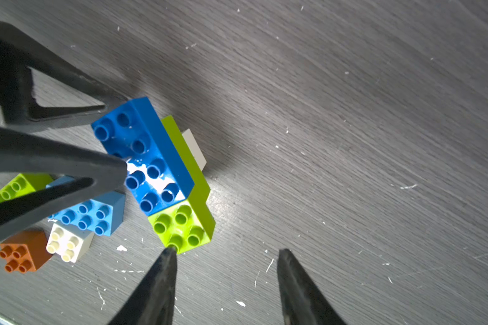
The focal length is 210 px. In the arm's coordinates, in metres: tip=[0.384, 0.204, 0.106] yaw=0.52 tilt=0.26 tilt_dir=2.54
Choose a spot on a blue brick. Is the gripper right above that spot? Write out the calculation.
Blue brick: pixel (130, 132)
Spot straight below the gripper: (256, 177)
Gap right in the picture ≈ -0.070 m
Gap up in the picture ≈ 0.047 m
Picture right, in the arm's axes = (cos(yaw), sin(yaw)) = (cos(0.52), sin(0.52)) = (0.868, 0.497)
Picture up, in the arm's axes = (-sin(yaw), cos(yaw)) = (-0.497, 0.868)
Move = gap right × picture right + gap up × picture up = -0.070 × (0.868, 0.497) + 0.047 × (-0.497, 0.868) = (-0.084, 0.006) m
Goal = tip + move = (0.384, 0.204) + (-0.084, 0.006) = (0.300, 0.210) m
Length of the move = √((-0.084)² + 0.006²) = 0.084 m
Lined up (within 0.02 m)? 0.084 ≥ 0.02, so no
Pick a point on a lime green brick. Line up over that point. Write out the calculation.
Lime green brick: pixel (26, 183)
Spot straight below the gripper: (256, 177)
Gap right in the picture ≈ -0.206 m
Gap up in the picture ≈ -0.009 m
Picture right, in the arm's axes = (cos(yaw), sin(yaw)) = (cos(0.52), sin(0.52)) = (0.868, 0.497)
Picture up, in the arm's axes = (-sin(yaw), cos(yaw)) = (-0.497, 0.868)
Move = gap right × picture right + gap up × picture up = -0.206 × (0.868, 0.497) + (-0.009) × (-0.497, 0.868) = (-0.174, -0.110) m
Goal = tip + move = (0.384, 0.204) + (-0.174, -0.110) = (0.210, 0.094) m
Length of the move = √((-0.174)² + (-0.110)²) = 0.206 m
Lined up before the move (within 0.02 m)? 0.206 ≥ 0.02, so no
